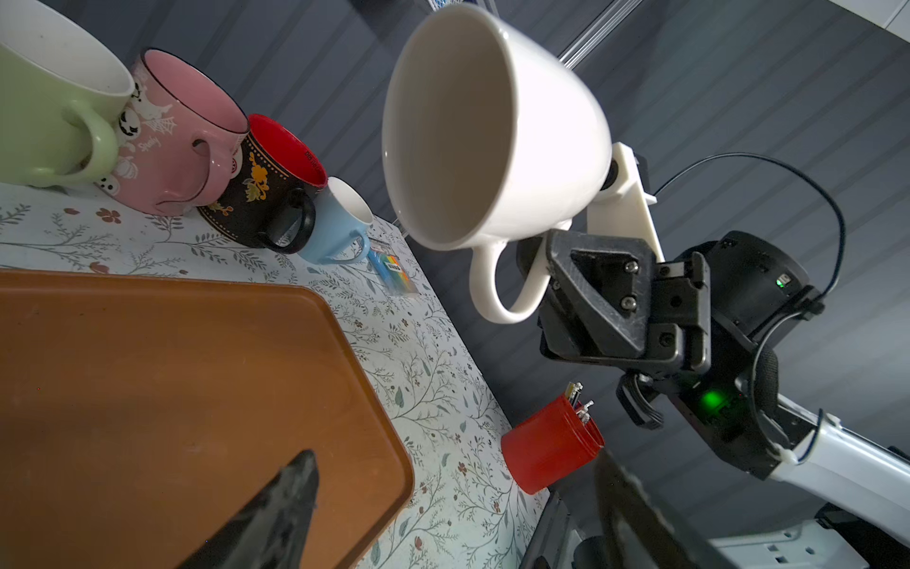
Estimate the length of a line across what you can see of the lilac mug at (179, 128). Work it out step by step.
True span ≈ 13.8 cm
Endpoints: (152, 214), (199, 71)
Span in pixels = √((199 − 152)² + (214 − 71)²) = 151 px
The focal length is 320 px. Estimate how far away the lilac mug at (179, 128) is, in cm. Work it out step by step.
Depth = focal length × true span ÷ span in pixels = 320 × 13.8 ÷ 151 = 29.2 cm
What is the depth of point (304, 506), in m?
0.09
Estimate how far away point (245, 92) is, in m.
0.51
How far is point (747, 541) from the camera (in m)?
0.36
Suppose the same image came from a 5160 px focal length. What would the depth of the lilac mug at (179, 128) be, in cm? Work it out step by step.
Depth = focal length × true span ÷ span in pixels = 5160 × 13.8 ÷ 151 = 471.6 cm
